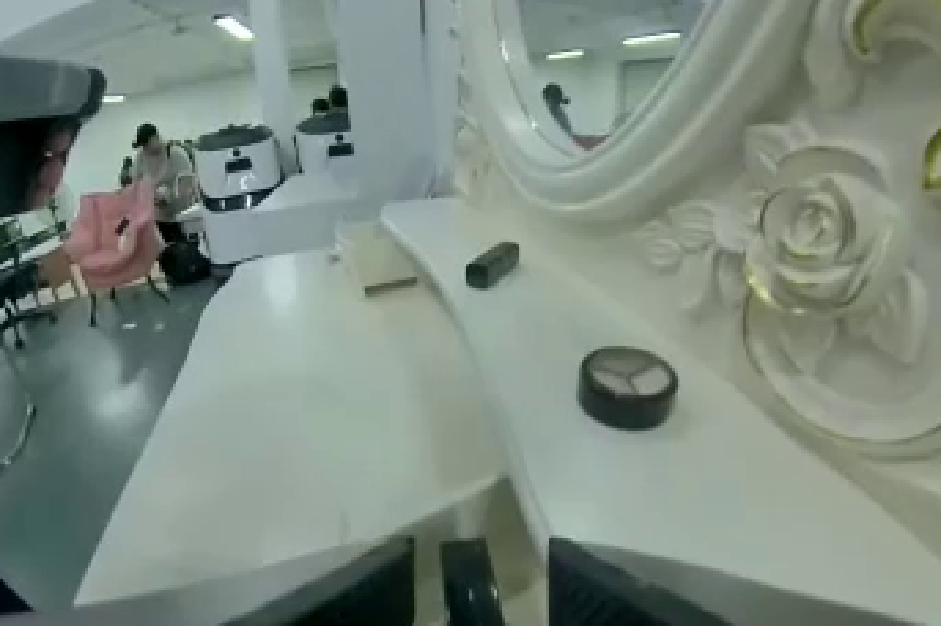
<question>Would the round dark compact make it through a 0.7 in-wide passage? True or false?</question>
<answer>False</answer>
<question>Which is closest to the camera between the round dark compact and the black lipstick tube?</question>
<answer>The round dark compact</answer>
